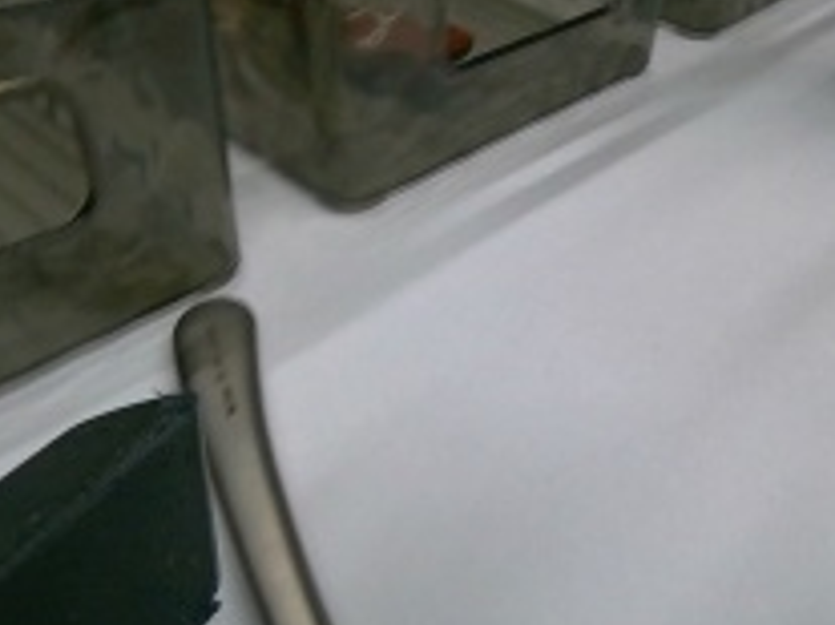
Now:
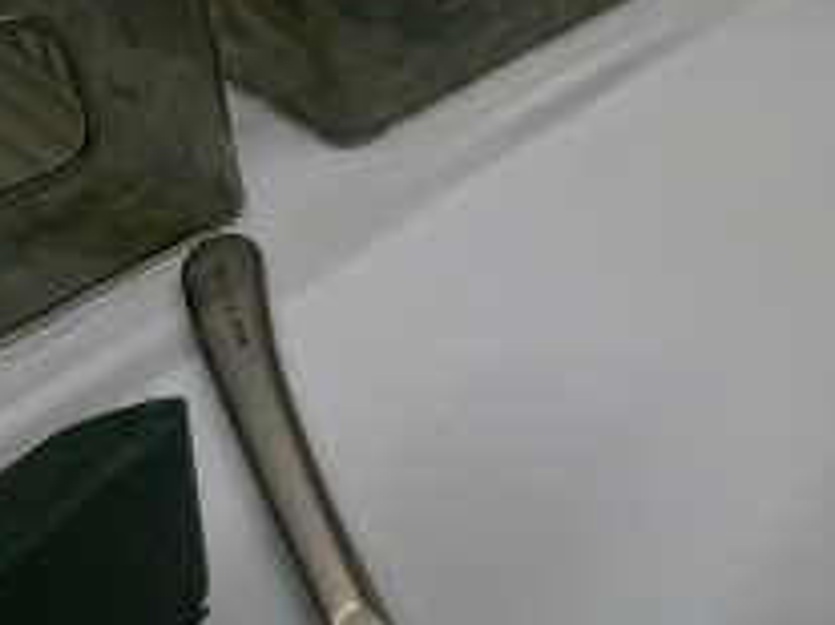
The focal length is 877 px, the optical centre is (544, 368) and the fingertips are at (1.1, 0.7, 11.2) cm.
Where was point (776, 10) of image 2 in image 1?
[772, 95]
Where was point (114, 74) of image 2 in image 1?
[121, 135]
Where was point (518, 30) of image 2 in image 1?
[520, 104]
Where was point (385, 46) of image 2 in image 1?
[389, 114]
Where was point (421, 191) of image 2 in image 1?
[417, 260]
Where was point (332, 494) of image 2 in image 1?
[314, 572]
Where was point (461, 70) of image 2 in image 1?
[462, 141]
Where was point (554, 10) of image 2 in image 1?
[556, 86]
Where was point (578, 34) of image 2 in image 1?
[577, 110]
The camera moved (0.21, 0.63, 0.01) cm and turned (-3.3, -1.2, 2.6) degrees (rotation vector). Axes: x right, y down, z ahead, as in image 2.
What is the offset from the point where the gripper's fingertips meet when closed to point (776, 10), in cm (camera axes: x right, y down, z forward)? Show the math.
Match in image 1: (772, 95)
Lens distortion: small, but the point shifts too little to triangulate reliably
Depth ~ 31.5 cm
Right of the camera ~ 8.4 cm
Down from the camera ~ -13.0 cm
From the fingertips = (right, down, depth) - fingertips = (8.4, -13.0, 31.5) - (1.1, 0.7, 11.2) = (7.3, -13.7, 20.3) cm
Between the fingers? no
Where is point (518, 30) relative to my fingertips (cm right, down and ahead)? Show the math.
Match in image 1: (520, 104)
Lens distortion: small, but the point shifts too little to triangulate reliably
Depth ~ 26.7 cm
Right of the camera = (x - centre x) * depth / focal length = (518 - 544) * 26.7 / 877 = -0.8 cm
Down from the camera = (y - centre y) * depth / focal length = (30 - 368) * 26.7 / 877 = -10.3 cm
From the fingertips = (right, down, depth) - fingertips = (-0.8, -10.3, 26.7) - (1.1, 0.7, 11.2) = (-1.9, -11.0, 15.5) cm
Between the fingers? no
